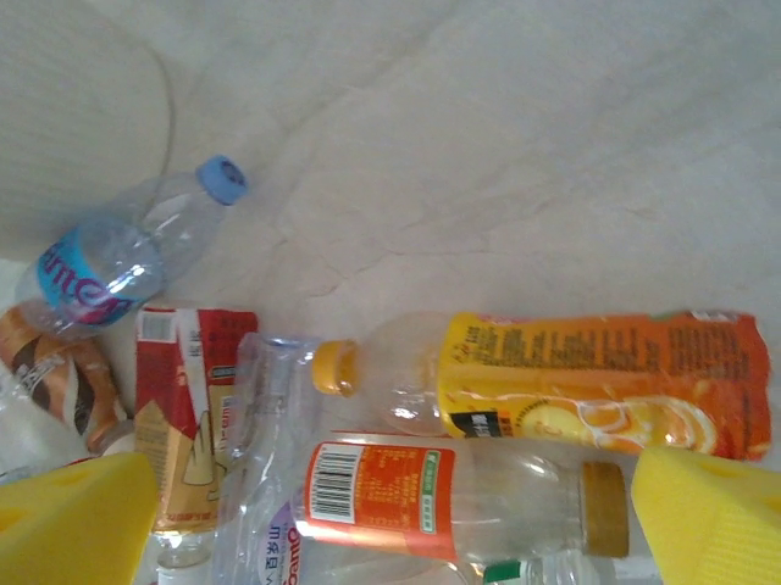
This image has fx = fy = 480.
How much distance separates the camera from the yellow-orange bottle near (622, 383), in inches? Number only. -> 7.2
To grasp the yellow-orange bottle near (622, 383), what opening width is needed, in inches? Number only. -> 2.0
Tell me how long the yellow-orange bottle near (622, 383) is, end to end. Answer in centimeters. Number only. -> 19.7
